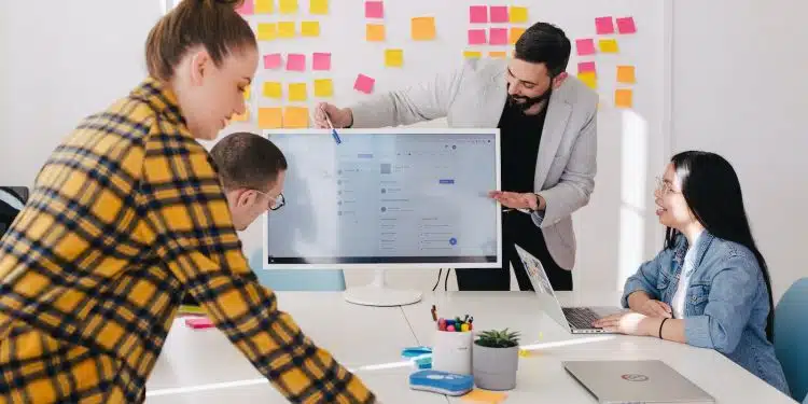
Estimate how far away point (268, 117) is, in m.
3.795
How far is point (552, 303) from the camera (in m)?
2.186
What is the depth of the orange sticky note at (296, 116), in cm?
379.1
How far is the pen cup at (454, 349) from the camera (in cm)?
165.2
